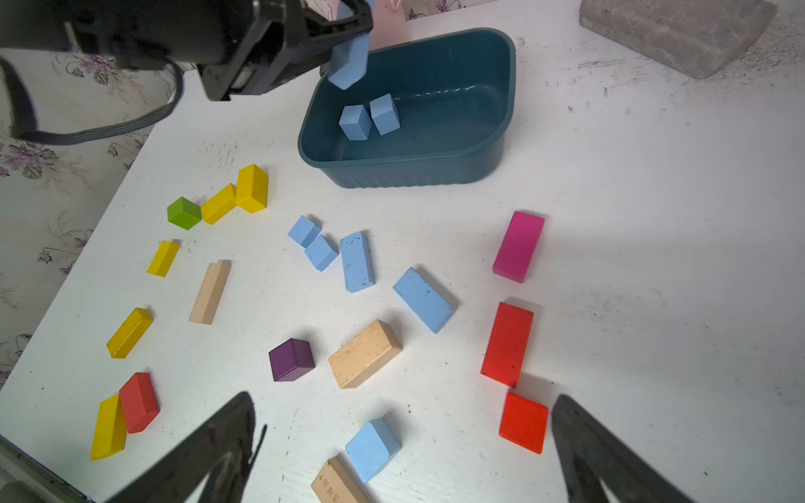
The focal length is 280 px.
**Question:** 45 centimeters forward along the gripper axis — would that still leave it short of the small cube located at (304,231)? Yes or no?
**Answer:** No

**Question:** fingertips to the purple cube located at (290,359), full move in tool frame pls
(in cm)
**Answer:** Left 11.3 centimeters, then down 12.6 centimeters, then forward 14.0 centimeters

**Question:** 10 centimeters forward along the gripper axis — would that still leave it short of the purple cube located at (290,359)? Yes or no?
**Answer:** Yes

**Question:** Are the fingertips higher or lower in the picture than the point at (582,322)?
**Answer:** Lower

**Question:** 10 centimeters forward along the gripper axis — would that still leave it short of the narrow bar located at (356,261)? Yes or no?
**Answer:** Yes

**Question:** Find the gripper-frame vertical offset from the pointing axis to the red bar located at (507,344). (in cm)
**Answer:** Down 8.5 centimeters

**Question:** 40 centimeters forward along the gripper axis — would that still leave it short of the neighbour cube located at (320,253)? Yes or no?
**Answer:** No

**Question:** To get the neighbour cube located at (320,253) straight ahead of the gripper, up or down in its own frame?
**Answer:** Down

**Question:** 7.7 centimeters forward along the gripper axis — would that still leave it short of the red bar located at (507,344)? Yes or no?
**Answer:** Yes

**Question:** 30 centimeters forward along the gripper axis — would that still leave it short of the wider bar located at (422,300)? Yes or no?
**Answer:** No

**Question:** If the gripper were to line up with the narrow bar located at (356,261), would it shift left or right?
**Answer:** Left

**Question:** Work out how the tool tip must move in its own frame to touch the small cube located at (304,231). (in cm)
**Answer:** Left 12.7 centimeters, then down 5.1 centimeters, then forward 26.3 centimeters

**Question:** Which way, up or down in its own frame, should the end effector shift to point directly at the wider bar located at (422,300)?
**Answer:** Down

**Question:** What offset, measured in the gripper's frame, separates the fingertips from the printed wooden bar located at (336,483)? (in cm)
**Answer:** Left 5.8 centimeters, then down 18.4 centimeters, then forward 6.9 centimeters

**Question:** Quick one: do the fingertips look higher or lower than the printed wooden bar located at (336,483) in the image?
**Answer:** Higher

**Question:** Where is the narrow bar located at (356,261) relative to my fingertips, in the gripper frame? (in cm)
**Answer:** Left 5.4 centimeters, then down 6.3 centimeters, then forward 21.2 centimeters

